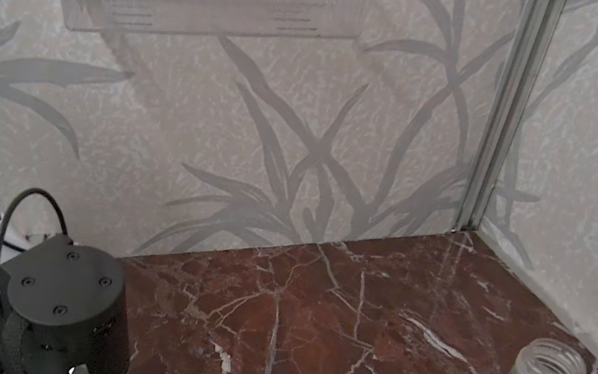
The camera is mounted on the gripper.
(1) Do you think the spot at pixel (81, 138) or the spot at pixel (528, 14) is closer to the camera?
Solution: The spot at pixel (81, 138) is the nearer one.
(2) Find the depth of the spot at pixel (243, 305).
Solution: 66.7 cm or so.
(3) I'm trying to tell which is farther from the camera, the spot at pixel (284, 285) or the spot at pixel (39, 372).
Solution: The spot at pixel (284, 285) sits farther back.
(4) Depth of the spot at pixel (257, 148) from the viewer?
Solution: The depth is 78.7 cm.
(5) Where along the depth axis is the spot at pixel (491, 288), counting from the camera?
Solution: That's 76.8 cm.
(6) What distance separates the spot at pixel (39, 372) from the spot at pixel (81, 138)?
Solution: Somewhere around 54.7 cm.
